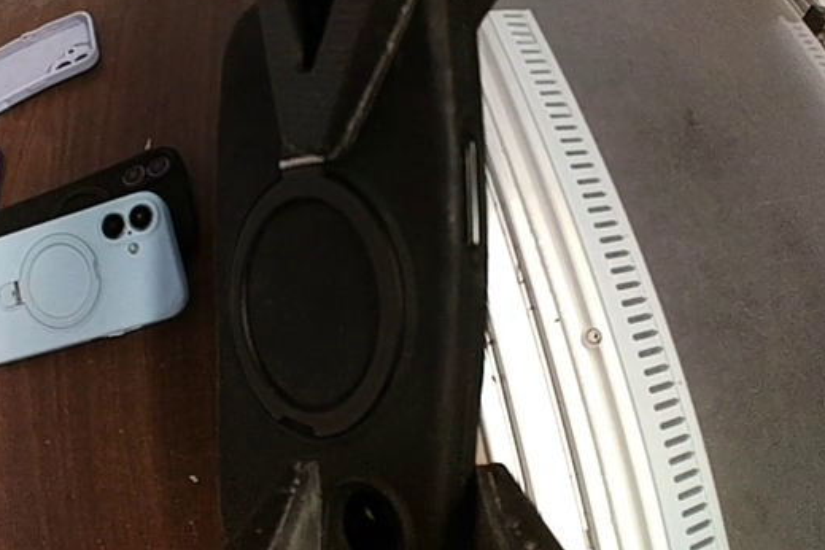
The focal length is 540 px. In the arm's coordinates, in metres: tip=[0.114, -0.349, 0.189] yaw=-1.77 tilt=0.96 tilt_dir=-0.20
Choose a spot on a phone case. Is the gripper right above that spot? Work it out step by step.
Phone case: at (318, 323)
Spot straight below the gripper: (393, 489)
Gap right in the image ~ -0.016 m
Gap up in the image ~ 0.033 m
Image right, in the arm's axes = (cos(yaw), sin(yaw)) = (cos(-1.77), sin(-1.77)) = (-0.198, -0.980)
Image up, in the arm's axes = (-sin(yaw), cos(yaw)) = (0.980, -0.198)
Move = gap right * image right + gap up * image up = -0.016 * (-0.198, -0.980) + 0.033 * (0.980, -0.198) = (0.036, 0.009) m
Target = tip + move = (0.114, -0.349) + (0.036, 0.009) = (0.150, -0.340) m
Distance to move = sqrt(0.036**2 + 0.009**2) = 0.037 m
Lined up (within 0.02 m)? 0.037 >= 0.02, so no
